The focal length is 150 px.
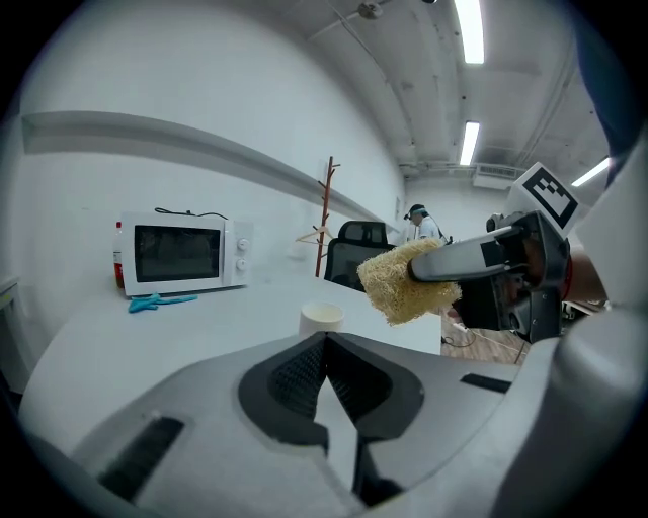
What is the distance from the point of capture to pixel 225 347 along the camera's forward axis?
0.779 feet

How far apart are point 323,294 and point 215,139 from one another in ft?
3.269

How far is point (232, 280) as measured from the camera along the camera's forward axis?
1.626 feet

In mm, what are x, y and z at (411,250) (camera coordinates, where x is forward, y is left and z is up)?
(132, -82, 7)

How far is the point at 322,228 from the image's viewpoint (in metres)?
1.247

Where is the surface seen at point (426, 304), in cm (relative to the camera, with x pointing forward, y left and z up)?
(11.5, -8.9, -4.1)

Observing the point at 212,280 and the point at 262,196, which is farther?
the point at 262,196

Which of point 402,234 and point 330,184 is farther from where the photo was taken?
point 402,234

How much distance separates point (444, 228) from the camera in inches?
121.18

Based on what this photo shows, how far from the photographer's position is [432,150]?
92.40 inches

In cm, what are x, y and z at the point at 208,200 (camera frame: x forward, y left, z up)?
(74.1, 67.7, 33.3)

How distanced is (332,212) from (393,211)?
1.951 m

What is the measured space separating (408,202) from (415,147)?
147.7 centimetres

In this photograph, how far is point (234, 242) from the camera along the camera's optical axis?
480mm

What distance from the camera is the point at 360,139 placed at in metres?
1.645

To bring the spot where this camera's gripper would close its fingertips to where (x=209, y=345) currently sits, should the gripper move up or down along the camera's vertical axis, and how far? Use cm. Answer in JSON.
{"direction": "down", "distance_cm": 11.6}

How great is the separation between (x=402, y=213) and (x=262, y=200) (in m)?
3.578

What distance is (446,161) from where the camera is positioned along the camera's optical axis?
240.4 cm

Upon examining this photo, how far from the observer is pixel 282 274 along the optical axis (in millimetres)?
819

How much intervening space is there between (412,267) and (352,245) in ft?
3.108

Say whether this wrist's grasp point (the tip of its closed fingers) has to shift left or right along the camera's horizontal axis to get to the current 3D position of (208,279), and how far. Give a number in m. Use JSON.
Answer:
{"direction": "left", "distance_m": 0.389}

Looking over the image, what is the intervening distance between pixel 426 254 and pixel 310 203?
1.383 m

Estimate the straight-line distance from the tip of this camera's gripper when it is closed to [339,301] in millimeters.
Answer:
455

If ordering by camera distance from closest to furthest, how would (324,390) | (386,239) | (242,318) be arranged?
(324,390) < (242,318) < (386,239)

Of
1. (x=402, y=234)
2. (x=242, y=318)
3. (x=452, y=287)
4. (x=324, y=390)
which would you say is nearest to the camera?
(x=452, y=287)

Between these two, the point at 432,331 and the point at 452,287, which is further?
the point at 432,331

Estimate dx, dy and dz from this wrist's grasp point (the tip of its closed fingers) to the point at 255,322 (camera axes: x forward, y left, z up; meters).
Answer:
(0.236, 0.177, -0.108)
